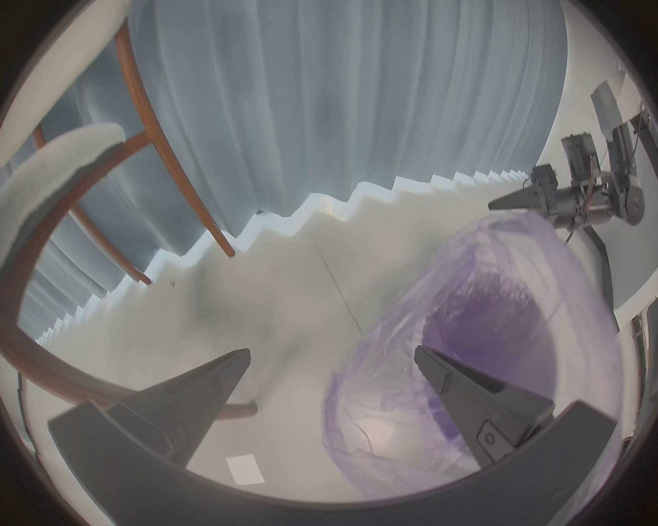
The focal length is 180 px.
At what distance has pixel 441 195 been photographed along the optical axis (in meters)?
0.705

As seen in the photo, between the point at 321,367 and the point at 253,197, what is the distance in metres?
0.551

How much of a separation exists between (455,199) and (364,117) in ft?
1.815

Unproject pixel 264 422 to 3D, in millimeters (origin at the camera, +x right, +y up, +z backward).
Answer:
(-134, -330, -281)

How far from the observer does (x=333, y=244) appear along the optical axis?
1.814ft

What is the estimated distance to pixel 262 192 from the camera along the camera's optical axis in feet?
1.760

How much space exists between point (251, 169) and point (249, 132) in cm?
12.3

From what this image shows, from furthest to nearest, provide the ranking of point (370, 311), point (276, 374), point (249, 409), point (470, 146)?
point (470, 146) → point (370, 311) → point (276, 374) → point (249, 409)

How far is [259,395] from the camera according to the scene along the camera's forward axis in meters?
0.315

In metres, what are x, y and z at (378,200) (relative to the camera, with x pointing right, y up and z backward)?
(0.200, 0.256, -0.682)

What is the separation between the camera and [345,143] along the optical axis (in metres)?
0.444

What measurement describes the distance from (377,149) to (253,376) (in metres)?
0.790

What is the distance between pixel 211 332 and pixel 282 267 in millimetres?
264

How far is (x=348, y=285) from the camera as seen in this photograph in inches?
18.39

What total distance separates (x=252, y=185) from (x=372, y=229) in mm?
427

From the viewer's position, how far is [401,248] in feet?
1.743

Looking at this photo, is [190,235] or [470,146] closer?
[190,235]

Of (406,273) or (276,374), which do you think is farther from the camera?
(406,273)

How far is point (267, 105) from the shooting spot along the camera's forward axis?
0.300 metres

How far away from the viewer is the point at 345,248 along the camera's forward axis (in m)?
0.542

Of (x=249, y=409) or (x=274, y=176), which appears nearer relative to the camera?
(x=249, y=409)

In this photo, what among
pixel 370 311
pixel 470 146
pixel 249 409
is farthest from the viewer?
pixel 470 146

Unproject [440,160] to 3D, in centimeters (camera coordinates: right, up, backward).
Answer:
(52.3, 48.5, -67.2)
